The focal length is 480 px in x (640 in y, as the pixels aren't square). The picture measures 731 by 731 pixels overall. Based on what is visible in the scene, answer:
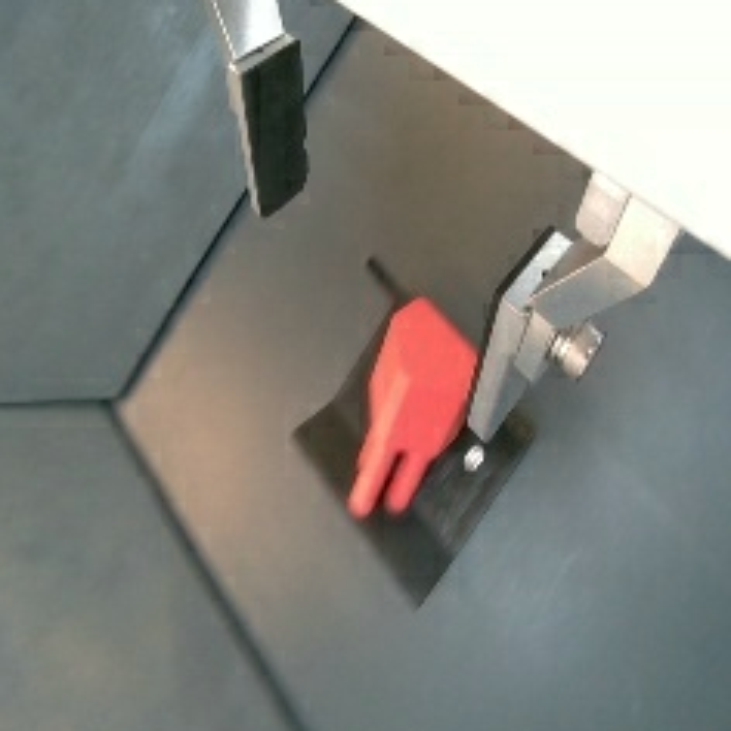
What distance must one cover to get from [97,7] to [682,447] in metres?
0.455

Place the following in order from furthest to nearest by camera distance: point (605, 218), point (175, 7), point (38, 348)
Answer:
point (38, 348) > point (175, 7) > point (605, 218)

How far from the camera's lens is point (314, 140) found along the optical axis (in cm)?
39.8

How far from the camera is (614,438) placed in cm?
30.6

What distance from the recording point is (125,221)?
0.389 metres

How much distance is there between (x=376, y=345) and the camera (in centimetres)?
35.3

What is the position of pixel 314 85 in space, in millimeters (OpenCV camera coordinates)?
(-43, -176, 405)

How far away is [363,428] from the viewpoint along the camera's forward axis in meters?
0.349

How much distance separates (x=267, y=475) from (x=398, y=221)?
17.8 cm

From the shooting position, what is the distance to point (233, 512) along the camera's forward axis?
14.95 inches

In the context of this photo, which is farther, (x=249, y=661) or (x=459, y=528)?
(x=249, y=661)

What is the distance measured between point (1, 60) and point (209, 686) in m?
0.370

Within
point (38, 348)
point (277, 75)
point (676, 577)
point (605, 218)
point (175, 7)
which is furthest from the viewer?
point (38, 348)

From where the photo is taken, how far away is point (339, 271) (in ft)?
1.237

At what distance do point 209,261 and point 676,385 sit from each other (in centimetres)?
35.5

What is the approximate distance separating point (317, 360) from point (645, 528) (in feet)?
0.769

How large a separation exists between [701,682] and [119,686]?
1.196 ft

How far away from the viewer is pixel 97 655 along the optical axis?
1.072ft

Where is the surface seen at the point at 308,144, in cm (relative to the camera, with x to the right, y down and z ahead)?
(-4.7, -13.7, 39.9)

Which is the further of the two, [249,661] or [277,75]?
[249,661]

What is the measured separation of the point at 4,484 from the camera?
0.371 meters

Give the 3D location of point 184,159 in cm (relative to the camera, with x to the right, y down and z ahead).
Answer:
(-14.7, -12.5, 38.8)

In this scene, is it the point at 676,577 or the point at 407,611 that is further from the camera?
the point at 407,611
